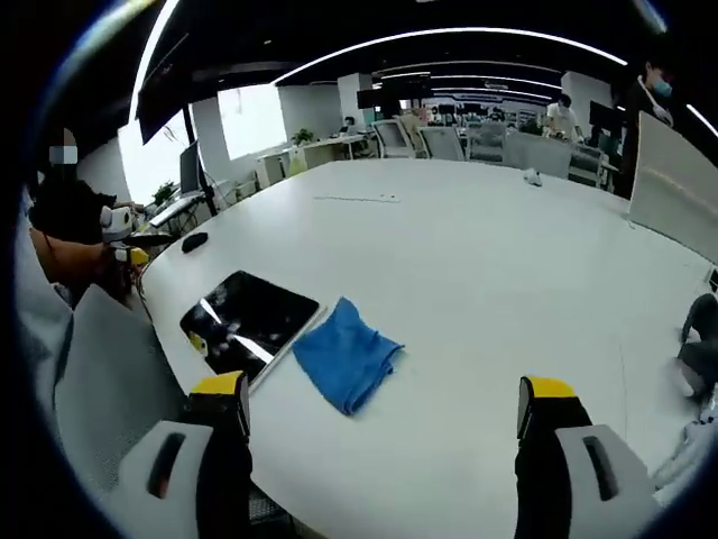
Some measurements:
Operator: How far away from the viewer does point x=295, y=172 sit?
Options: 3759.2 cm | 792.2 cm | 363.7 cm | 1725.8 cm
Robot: 363.7 cm
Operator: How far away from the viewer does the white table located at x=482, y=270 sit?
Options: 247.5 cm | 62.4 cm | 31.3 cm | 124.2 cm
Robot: 31.3 cm
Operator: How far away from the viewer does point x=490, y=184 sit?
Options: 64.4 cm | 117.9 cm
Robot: 64.4 cm
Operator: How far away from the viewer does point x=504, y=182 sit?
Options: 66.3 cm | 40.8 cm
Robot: 66.3 cm
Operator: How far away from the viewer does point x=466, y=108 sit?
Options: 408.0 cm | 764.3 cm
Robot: 408.0 cm
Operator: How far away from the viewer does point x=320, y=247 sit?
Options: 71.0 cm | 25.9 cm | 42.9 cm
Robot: 42.9 cm
